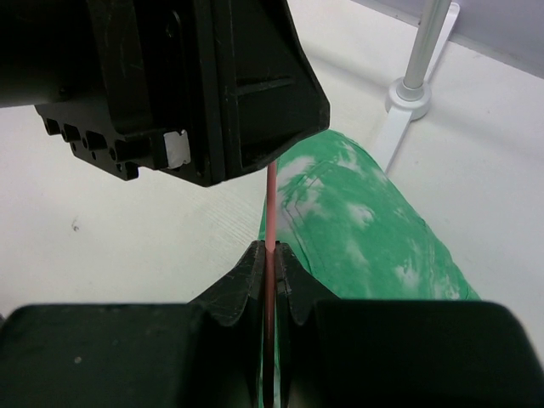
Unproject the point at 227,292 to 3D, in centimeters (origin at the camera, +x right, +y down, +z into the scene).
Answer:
(-1.1, 2.3, 8.7)

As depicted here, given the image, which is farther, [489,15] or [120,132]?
[489,15]

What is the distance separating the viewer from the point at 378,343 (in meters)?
0.031

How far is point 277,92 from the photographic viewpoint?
0.395 ft

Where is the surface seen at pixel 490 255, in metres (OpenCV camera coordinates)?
(0.259, 0.062, 0.388)

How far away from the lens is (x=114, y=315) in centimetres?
3.3

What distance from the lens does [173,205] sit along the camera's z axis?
17.95 inches

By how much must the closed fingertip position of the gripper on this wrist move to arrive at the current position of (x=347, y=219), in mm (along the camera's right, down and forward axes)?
(51, -10, 71)

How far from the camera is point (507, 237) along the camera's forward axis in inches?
15.48

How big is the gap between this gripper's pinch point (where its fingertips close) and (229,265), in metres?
0.278

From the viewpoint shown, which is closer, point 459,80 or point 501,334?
point 501,334

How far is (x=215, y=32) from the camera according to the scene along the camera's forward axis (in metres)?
0.077

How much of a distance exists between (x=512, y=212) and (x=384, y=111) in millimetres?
206

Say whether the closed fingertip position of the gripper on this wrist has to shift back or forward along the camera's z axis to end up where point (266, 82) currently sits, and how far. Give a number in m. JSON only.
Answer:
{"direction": "back", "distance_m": 0.035}

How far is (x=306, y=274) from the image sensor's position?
0.331 feet

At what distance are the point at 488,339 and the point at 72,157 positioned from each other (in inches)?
22.65

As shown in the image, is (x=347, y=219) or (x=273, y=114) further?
(x=347, y=219)

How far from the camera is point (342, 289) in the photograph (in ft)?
0.648

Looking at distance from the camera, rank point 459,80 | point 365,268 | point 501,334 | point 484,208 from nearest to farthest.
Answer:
1. point 501,334
2. point 365,268
3. point 484,208
4. point 459,80

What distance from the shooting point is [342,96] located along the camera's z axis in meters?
0.493

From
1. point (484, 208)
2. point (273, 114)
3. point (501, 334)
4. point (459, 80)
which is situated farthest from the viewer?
point (459, 80)

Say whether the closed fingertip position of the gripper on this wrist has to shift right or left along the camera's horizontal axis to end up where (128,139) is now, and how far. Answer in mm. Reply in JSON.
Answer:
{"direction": "left", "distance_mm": 33}

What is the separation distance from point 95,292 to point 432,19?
0.499m

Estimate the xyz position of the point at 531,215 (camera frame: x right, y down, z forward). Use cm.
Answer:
(31.7, 1.5, 39.9)

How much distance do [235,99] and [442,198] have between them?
0.404 meters

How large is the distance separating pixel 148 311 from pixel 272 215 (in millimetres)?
104

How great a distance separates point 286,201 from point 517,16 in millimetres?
485
